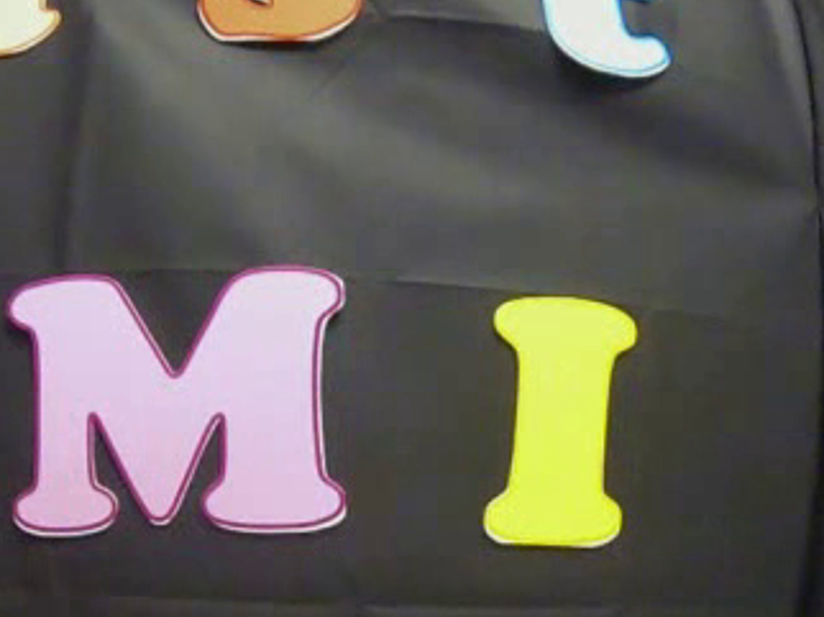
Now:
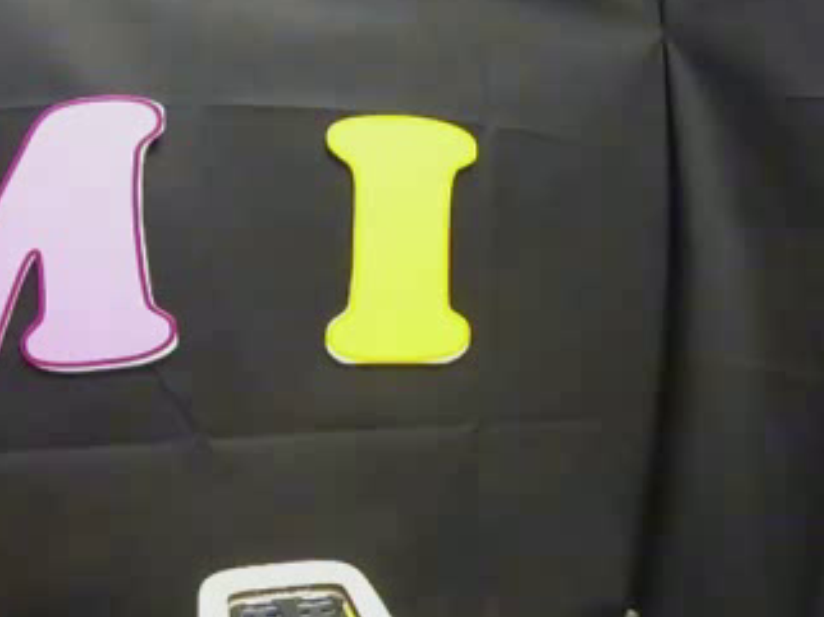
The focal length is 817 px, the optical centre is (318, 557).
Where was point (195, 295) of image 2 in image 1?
[365, 470]
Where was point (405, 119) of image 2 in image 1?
[570, 301]
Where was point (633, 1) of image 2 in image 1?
[787, 165]
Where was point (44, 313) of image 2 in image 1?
[225, 475]
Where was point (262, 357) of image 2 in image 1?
[423, 532]
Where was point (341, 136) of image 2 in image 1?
[509, 318]
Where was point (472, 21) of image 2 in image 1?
[633, 194]
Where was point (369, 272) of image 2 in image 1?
[529, 456]
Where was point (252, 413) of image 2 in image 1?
[409, 584]
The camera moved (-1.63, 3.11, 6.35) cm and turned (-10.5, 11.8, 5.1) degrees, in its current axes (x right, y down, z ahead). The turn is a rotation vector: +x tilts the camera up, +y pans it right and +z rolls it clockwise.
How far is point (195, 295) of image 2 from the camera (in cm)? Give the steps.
Same point in image 1: (365, 470)
Lens distortion: too large to triangulate
Estimated depth ≈ 79.4 cm
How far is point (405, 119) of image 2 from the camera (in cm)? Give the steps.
Same point in image 1: (570, 301)
Lens distortion: too large to triangulate
Estimated depth ≈ 78.0 cm
